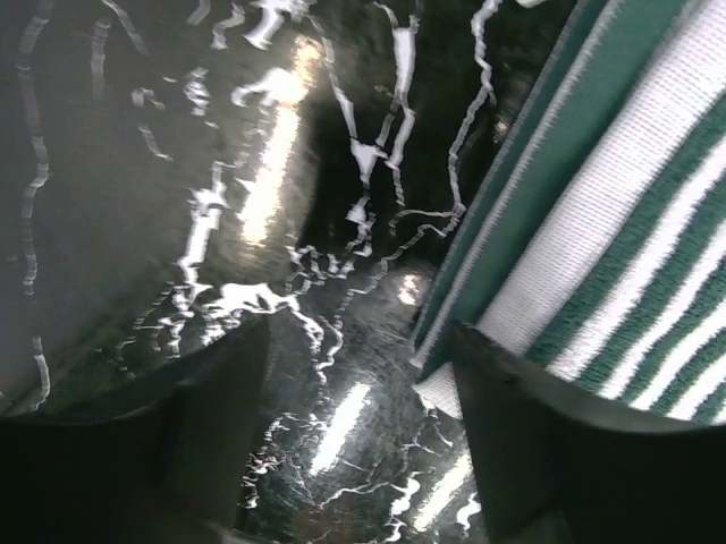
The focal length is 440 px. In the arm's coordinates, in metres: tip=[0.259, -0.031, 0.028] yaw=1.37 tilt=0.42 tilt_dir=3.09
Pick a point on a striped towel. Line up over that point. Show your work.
Striped towel: at (585, 261)
Spot straight below the gripper: (363, 301)
Gap right in the image: about 0.072 m
Gap up in the image: about 0.025 m
Image right, in the arm's axes = (cos(yaw), sin(yaw)) = (cos(1.37), sin(1.37)) = (0.199, 0.980)
Image up, in the arm's axes = (-sin(yaw), cos(yaw)) = (-0.980, 0.199)
Move = gap right * image right + gap up * image up = 0.072 * (0.199, 0.980) + 0.025 * (-0.980, 0.199) = (-0.010, 0.076) m
Target = tip + move = (0.259, -0.031) + (-0.010, 0.076) = (0.249, 0.045) m
Distance to move = sqrt((-0.010)^2 + 0.076^2) = 0.077 m
Lined up already (within 0.02 m)? 0.077 >= 0.02, so no
